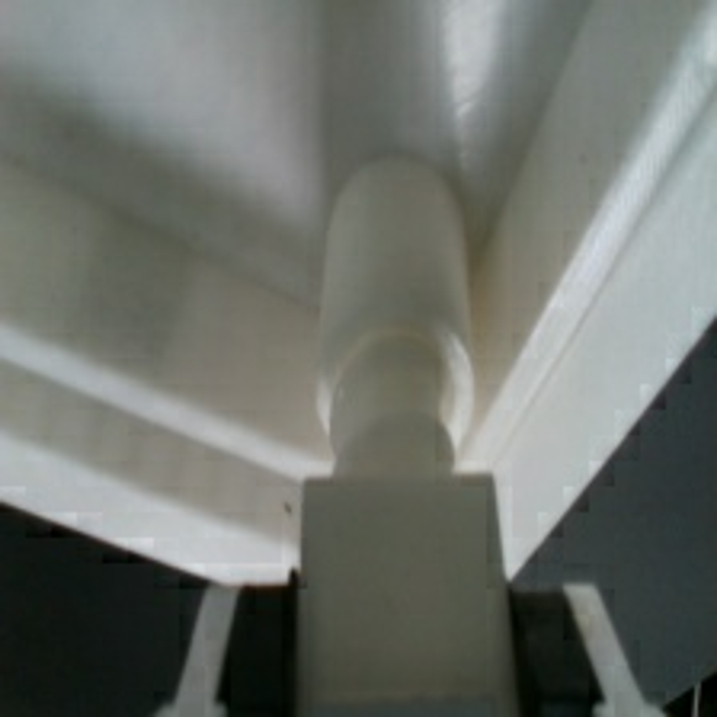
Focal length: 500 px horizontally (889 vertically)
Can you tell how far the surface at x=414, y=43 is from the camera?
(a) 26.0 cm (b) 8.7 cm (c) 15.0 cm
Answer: b
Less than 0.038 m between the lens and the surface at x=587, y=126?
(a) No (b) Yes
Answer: a
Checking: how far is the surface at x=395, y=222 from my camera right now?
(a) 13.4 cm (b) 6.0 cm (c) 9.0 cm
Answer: c
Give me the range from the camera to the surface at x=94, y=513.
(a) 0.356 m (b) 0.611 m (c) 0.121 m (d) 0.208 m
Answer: c
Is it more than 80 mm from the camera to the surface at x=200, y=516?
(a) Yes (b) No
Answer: a
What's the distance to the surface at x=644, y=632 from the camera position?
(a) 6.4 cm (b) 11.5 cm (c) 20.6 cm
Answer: c
